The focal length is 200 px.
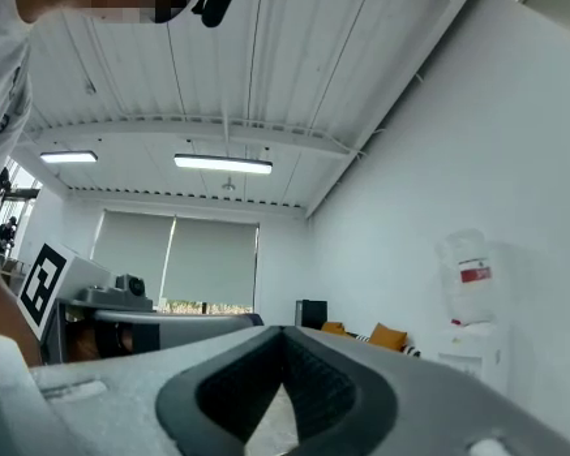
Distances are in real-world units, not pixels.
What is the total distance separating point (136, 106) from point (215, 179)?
1.689 metres

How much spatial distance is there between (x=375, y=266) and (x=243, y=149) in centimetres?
223.0

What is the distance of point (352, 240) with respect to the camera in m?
2.427

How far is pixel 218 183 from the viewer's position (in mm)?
3356

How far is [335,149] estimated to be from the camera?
2.364 m

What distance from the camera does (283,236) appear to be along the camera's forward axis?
4.039 m

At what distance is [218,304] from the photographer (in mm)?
3438

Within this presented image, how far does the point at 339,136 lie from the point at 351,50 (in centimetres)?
109.4

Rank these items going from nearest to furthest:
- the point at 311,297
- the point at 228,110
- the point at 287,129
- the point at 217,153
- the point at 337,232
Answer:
the point at 228,110 < the point at 287,129 < the point at 217,153 < the point at 337,232 < the point at 311,297

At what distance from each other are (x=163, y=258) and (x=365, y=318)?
360.1 centimetres

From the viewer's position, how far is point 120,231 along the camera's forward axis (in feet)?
11.192

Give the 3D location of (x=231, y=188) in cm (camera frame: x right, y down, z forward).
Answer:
(-77.4, -57.6, 275.8)

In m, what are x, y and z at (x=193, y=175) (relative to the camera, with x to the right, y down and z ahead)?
(-1.548, -0.896, 3.097)

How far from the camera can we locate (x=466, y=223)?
97.9 cm

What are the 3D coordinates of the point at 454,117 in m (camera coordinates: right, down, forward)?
(1.202, -0.780, 1.024)

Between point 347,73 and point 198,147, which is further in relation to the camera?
point 198,147

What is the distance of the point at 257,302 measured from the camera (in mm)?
3483

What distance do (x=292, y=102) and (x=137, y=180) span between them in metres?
3.118

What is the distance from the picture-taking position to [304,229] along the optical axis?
415.8 cm

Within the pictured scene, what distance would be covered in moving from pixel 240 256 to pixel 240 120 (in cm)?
253.8

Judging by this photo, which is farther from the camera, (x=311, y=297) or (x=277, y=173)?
(x=311, y=297)

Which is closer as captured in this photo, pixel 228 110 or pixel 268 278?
pixel 228 110

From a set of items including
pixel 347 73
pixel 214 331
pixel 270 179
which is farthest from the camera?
pixel 270 179
